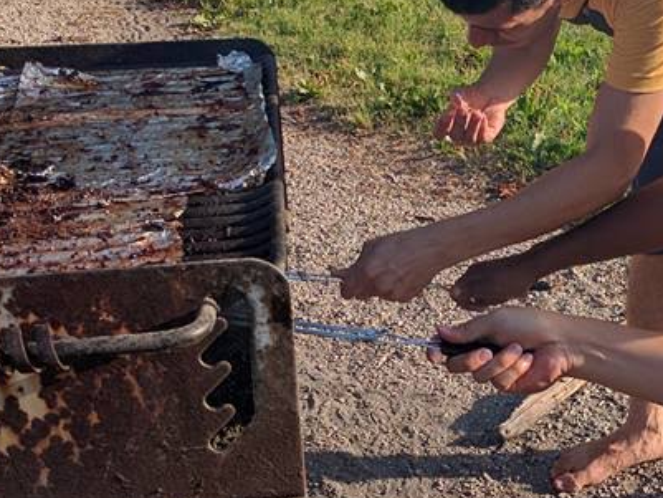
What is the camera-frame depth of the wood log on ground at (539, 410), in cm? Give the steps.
Edge pixels: (498, 438), (573, 379)
Actual size across the view ≈ 24.6 cm
Apparent size = √((573 − 498)² + (438 − 379)²) = 95 px
Focal length ≈ 1240 px
Distance = focal length × actual size / apparent size = 1240 × 24.6 / 95 = 321.1 cm
